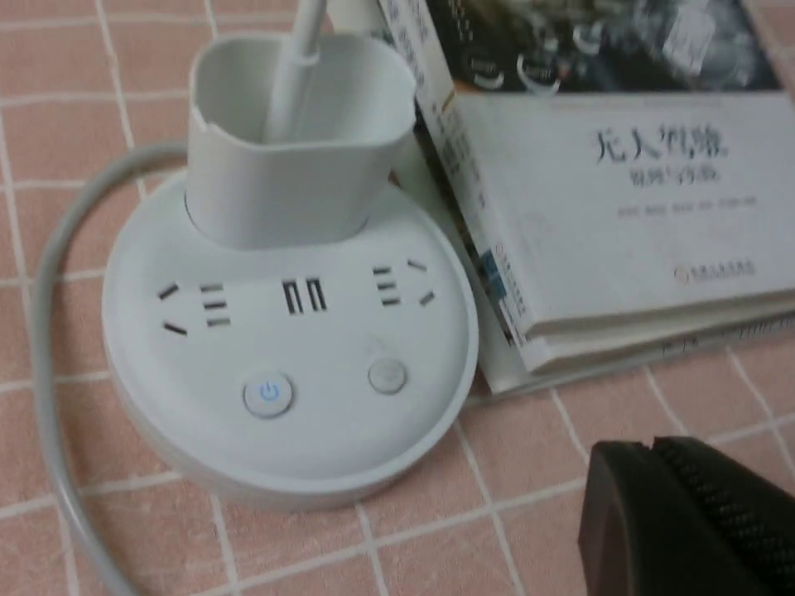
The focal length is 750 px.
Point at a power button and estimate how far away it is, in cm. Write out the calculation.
Position in the image: (268, 393)
Endpoints: (245, 406), (291, 385)
Span in the image = sqrt((291 - 245)^2 + (406 - 385)^2) = 51 px
Actual span: about 1.6 cm
Depth = focal length * actual span / span in the image = 750 * 1.6 / 51 = 23.5 cm
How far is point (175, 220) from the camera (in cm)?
26.6
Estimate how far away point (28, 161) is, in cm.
29.7
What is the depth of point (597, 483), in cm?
11.2
